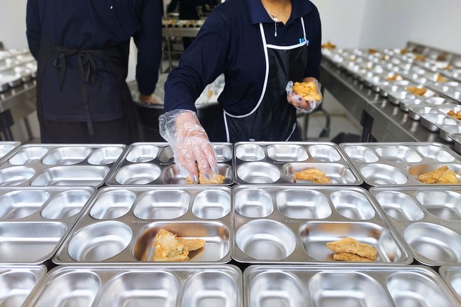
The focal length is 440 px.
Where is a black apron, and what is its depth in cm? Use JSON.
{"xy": [271, 97], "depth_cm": 125.6}
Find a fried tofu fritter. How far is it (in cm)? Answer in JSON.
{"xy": [174, 247], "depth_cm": 81.1}
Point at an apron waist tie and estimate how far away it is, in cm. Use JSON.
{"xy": [83, 73], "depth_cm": 137.4}
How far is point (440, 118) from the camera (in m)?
1.306
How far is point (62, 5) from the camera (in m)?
1.261
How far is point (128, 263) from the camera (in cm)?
76.8
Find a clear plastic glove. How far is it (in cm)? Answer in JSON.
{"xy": [189, 143], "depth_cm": 95.3}
